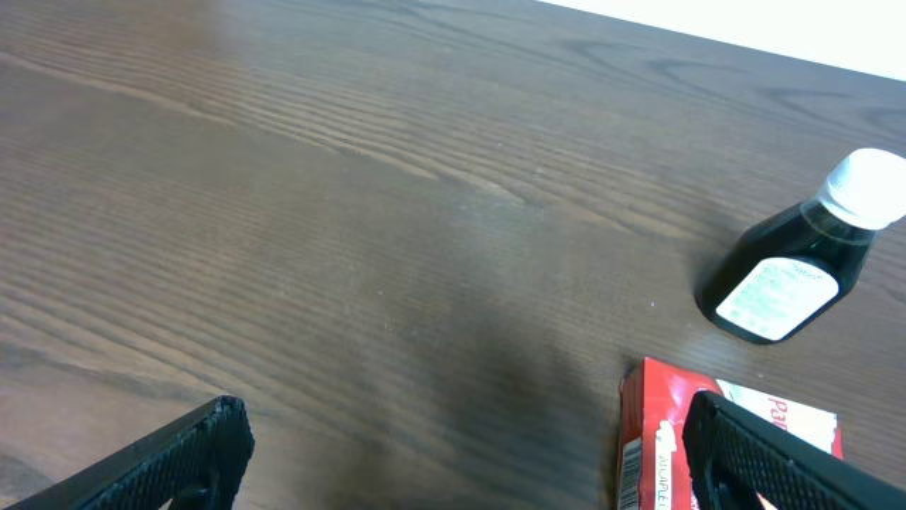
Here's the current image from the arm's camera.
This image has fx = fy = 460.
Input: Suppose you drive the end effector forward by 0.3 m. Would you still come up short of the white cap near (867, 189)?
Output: No
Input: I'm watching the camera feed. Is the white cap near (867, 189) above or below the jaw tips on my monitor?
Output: The white cap near (867, 189) appears above the jaw tips in the image.
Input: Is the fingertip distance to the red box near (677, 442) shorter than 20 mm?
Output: No
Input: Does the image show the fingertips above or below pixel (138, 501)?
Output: The fingertips appear above pixel (138, 501) in the image.
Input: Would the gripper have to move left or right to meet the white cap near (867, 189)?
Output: For the white cap near (867, 189), it's right.
